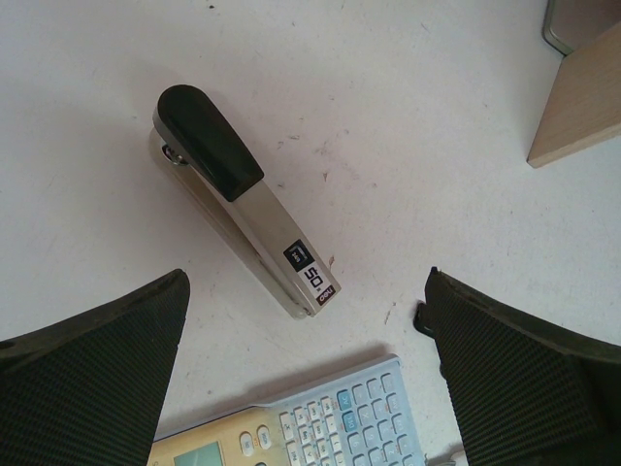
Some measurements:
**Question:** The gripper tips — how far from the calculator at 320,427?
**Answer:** 0.122 metres

